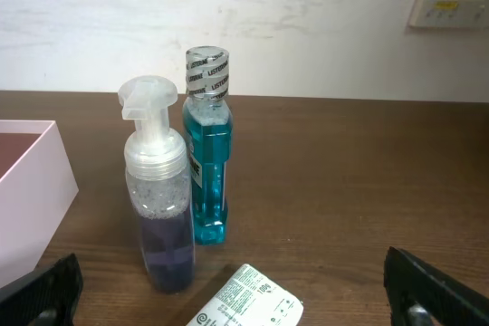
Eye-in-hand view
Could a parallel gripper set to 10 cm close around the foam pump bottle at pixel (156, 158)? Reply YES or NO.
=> YES.
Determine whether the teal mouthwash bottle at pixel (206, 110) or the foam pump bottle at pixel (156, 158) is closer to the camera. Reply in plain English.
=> The nearer one is the foam pump bottle.
